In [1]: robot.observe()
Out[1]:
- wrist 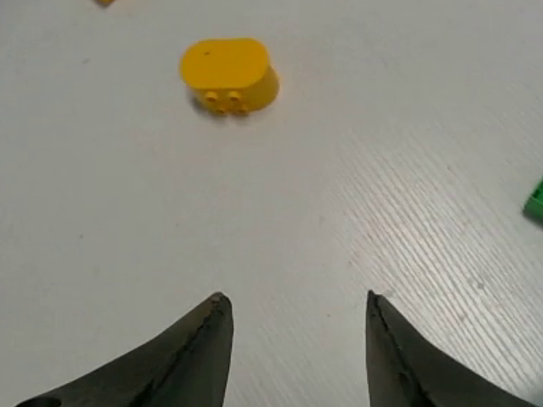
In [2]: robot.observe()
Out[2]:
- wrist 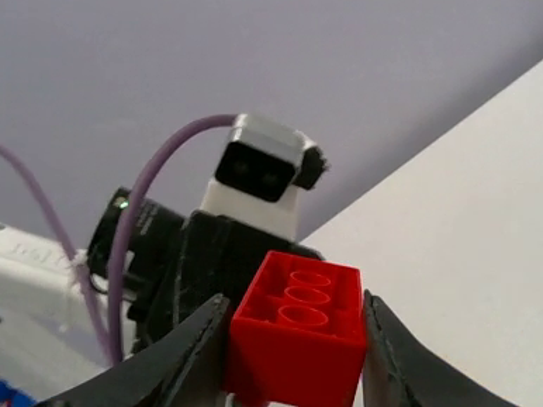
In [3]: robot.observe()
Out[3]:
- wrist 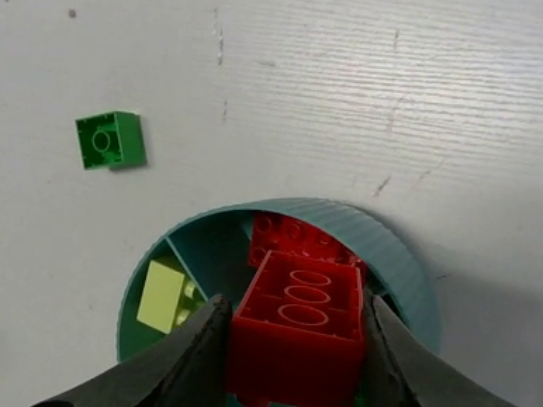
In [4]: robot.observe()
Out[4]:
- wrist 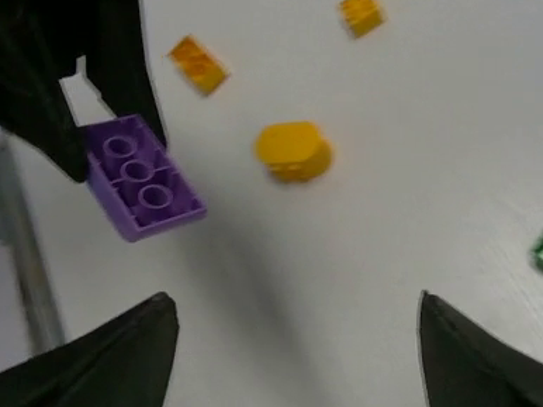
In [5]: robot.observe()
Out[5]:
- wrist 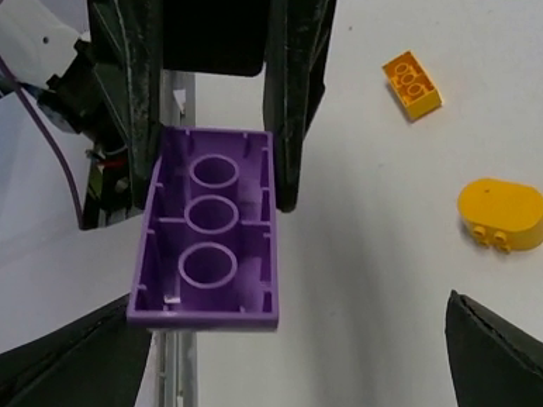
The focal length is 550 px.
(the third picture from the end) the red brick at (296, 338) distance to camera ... 5 inches
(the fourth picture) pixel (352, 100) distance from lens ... 20 inches
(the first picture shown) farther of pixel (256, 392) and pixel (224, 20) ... pixel (224, 20)
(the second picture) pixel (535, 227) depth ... 22 inches
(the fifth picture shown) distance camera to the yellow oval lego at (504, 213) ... 15 inches
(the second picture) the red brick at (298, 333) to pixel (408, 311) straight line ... 20 inches
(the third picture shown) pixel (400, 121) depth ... 12 inches
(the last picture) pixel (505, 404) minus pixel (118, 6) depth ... -2 inches
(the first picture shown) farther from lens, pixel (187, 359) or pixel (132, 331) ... pixel (132, 331)
